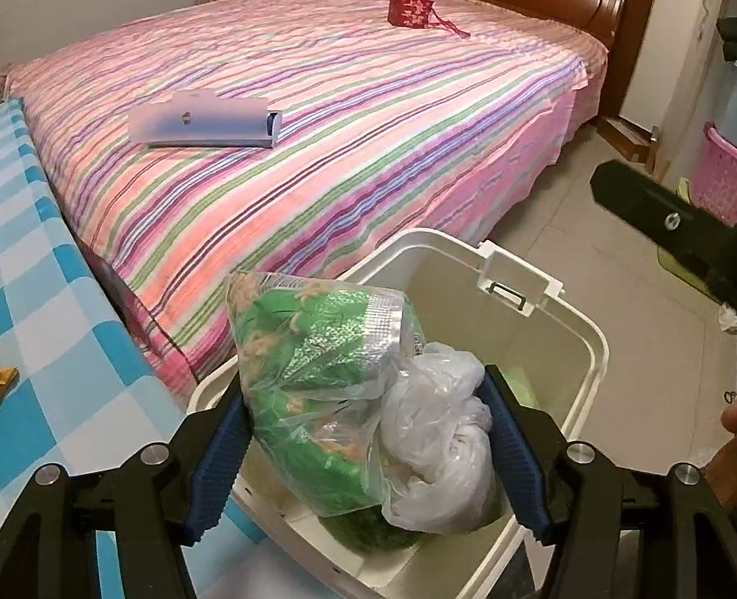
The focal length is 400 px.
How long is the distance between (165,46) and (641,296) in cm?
133.2

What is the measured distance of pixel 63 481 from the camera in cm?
5.8

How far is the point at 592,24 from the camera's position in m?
1.28

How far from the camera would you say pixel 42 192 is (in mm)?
307

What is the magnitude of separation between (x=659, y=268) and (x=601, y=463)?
1.26 m

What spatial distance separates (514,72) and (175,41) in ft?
2.47

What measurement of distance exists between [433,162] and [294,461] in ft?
1.49

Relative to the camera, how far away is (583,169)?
132.3 cm

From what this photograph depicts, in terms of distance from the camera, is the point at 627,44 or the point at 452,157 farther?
the point at 627,44

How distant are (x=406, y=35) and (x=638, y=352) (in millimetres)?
919

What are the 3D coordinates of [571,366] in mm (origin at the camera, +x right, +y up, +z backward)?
(138, -47, -243)

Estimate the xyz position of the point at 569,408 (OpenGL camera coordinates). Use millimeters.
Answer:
(125, -69, -219)

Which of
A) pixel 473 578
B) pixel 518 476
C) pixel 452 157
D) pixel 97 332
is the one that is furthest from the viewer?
pixel 452 157

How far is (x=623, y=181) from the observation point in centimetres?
11.4

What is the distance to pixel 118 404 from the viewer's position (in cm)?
18.1

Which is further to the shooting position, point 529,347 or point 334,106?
point 334,106

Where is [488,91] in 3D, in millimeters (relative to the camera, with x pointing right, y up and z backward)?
(201, 344, -575)

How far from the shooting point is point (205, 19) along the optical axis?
867 mm

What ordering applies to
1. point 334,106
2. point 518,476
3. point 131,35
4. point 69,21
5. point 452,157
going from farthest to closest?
point 69,21 > point 131,35 > point 452,157 > point 334,106 > point 518,476

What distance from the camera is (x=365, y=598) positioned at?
0.417 ft

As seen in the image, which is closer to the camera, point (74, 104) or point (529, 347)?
point (529, 347)

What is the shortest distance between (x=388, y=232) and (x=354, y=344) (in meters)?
0.37

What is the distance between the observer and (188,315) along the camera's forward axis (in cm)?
26.1
